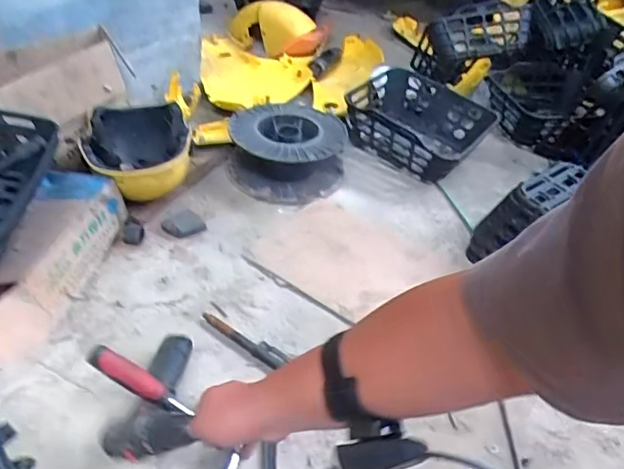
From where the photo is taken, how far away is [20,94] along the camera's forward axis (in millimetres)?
972

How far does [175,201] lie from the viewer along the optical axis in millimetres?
1083

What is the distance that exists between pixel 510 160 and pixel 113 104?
3.142ft

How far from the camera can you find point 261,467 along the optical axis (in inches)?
26.79

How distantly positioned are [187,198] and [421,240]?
0.491m

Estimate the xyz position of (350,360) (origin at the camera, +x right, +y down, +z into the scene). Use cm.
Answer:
(3.1, 10.2, 43.9)

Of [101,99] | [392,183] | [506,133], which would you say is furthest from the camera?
[506,133]

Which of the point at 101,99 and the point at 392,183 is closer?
the point at 101,99

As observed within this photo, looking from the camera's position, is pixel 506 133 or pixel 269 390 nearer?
pixel 269 390

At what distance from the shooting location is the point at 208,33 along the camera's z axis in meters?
1.654

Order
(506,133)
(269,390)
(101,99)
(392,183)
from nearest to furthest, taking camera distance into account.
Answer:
(269,390)
(101,99)
(392,183)
(506,133)

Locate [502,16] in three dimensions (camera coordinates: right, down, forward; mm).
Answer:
(556, -637, 1565)

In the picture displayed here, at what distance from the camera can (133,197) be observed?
1.025 metres

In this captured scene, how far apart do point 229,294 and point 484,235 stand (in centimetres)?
49.0

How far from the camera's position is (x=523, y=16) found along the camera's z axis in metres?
1.566

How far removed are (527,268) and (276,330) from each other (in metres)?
0.620

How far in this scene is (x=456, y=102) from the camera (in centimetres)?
142.1

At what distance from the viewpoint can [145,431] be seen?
2.043 ft

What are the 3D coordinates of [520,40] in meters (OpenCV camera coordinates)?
(0.607, -0.566, 1.564)

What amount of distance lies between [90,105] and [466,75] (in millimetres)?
1007

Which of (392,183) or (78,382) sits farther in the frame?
(392,183)

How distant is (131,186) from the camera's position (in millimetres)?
990

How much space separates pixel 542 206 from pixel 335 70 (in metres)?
0.935
